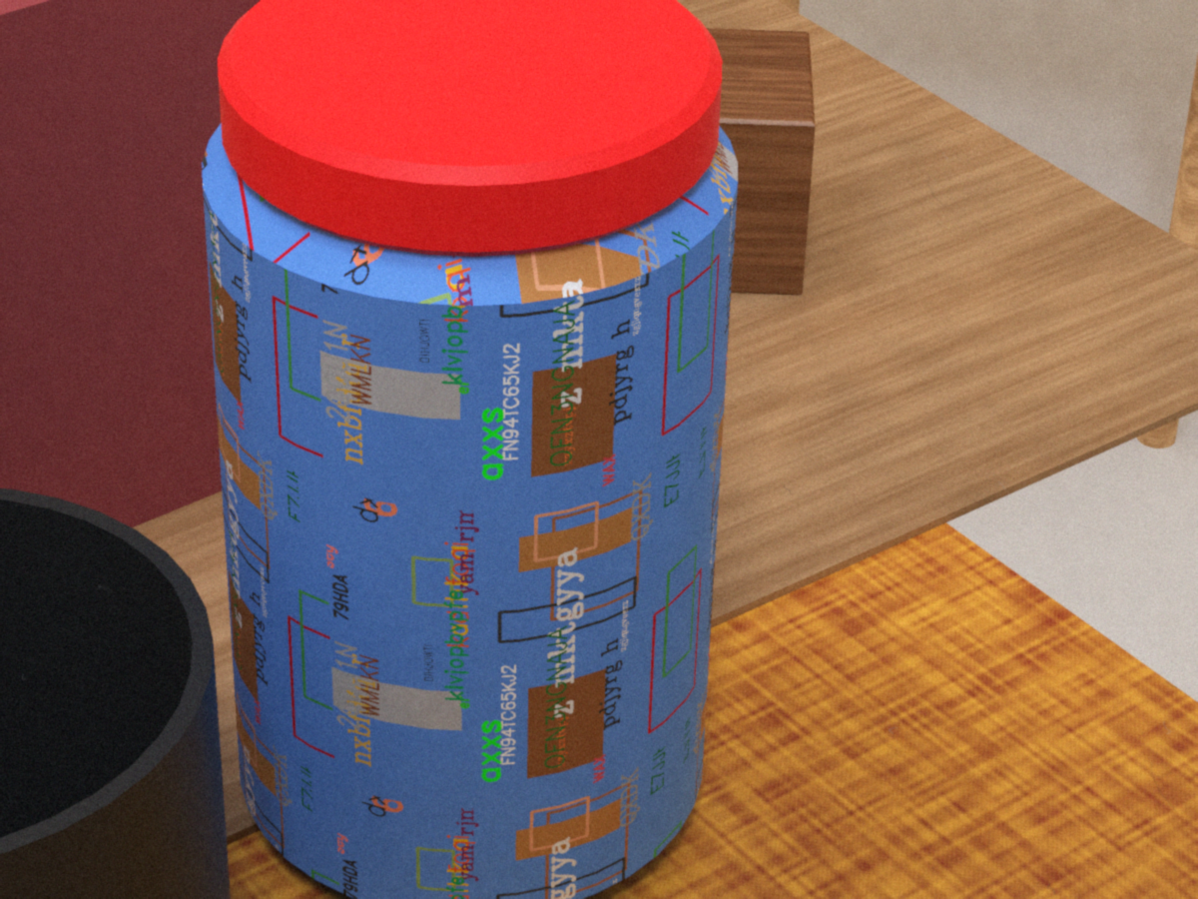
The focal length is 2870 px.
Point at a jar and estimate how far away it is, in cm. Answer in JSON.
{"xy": [470, 432], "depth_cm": 42.7}
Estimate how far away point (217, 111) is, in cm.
54.5
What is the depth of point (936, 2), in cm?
262.1
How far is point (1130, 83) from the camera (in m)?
2.50
